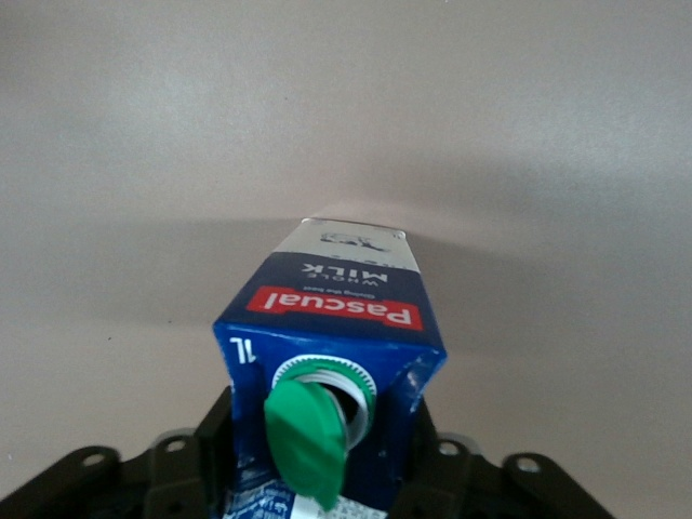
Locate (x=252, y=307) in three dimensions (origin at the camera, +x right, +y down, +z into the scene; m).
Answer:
(-0.029, 0.013, 0.125)

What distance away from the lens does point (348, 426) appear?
11.0cm

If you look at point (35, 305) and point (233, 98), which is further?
point (35, 305)

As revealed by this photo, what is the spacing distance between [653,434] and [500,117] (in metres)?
0.293

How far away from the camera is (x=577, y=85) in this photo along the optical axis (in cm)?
27.7

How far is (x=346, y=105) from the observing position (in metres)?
0.282

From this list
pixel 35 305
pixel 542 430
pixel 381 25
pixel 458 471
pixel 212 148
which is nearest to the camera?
pixel 458 471

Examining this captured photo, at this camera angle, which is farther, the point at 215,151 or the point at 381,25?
the point at 215,151

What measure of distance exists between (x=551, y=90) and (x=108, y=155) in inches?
12.08

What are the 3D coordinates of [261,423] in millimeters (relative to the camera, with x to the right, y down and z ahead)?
(-25, 45, 118)

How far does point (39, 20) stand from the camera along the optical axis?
0.882ft

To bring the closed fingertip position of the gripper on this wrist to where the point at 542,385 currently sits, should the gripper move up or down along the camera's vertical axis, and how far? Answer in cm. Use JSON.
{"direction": "down", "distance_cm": 3.6}

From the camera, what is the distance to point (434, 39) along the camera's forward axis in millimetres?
270

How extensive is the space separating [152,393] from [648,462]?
421 mm

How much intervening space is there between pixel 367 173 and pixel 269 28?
0.368ft

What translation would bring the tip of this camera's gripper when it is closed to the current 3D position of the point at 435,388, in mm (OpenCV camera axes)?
(80, 38, 173)

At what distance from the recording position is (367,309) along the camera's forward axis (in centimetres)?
13.3

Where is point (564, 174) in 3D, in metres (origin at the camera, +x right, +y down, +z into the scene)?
(0.151, -0.063, 0.292)

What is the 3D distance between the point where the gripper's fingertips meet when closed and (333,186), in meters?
0.176

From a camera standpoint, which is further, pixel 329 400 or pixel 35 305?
pixel 35 305

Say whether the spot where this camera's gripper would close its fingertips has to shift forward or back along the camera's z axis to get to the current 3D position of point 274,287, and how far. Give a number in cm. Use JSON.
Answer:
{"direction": "back", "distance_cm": 2.1}

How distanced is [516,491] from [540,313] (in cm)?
24.3

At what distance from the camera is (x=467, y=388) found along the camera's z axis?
13.28 inches

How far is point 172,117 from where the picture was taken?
284 millimetres

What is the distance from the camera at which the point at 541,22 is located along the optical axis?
267 mm

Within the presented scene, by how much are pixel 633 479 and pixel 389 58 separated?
1.306 feet

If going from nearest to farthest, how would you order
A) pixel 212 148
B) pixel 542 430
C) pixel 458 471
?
pixel 458 471 < pixel 212 148 < pixel 542 430
